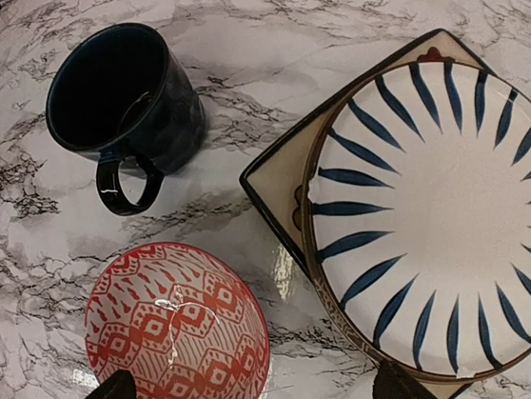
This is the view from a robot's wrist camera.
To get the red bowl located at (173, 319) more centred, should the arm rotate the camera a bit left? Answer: yes
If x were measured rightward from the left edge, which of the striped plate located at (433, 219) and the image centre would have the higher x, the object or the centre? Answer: the object
